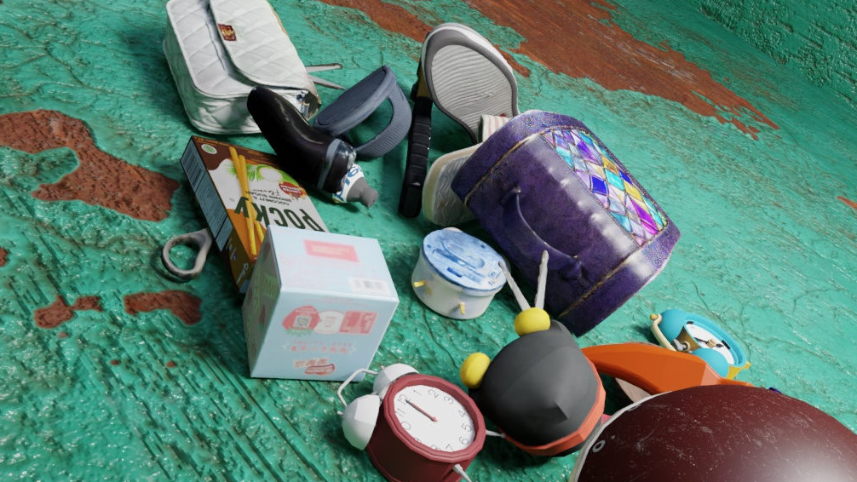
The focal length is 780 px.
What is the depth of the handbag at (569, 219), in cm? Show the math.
Opposite edges: (496, 130), (634, 295)
Physical size parallel to the image plane ≈ 22.2 cm
Size in the image = √((634 - 496)² + (295 - 130)²) = 215 px
Distance from the camera = focal length · physical size / size in the image = 780 · 22.2 / 215 = 80.5 cm
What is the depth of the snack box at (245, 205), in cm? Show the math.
Opposite edges: (189, 140), (327, 230)
Physical size parallel to the image plane ≈ 15.1 cm
Size in the image = √((327 - 189)² + (230 - 140)²) = 165 px
Distance from the camera = focal length · physical size / size in the image = 780 · 15.1 / 165 = 71.4 cm
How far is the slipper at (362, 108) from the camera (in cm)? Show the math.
Opposite edges: (318, 130), (392, 70)
Physical size parallel to the image plane ≈ 11.1 cm
Size in the image = √((392 - 318)² + (130 - 70)²) = 95 px
Distance from the camera = focal length · physical size / size in the image = 780 · 11.1 / 95 = 91.1 cm
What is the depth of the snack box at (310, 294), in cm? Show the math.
Opposite edges: (242, 302), (398, 302)
Physical size parallel to the image plane ≈ 12.2 cm
Size in the image = 398 - 242 = 156 px
Distance from the camera = focal length · physical size / size in the image = 780 · 12.2 / 156 = 61.0 cm
